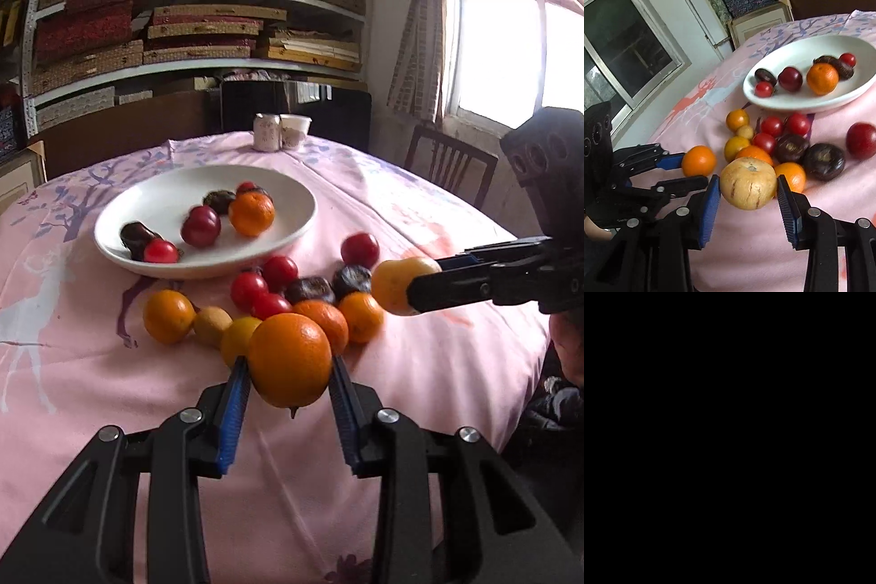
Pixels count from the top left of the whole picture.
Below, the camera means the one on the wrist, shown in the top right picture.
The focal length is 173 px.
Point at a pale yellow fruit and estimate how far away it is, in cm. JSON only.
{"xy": [748, 183], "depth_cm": 10.7}
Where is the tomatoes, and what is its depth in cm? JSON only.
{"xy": [772, 126], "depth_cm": 22.0}
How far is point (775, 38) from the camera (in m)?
0.556
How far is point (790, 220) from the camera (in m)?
0.079
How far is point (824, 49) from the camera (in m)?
0.315
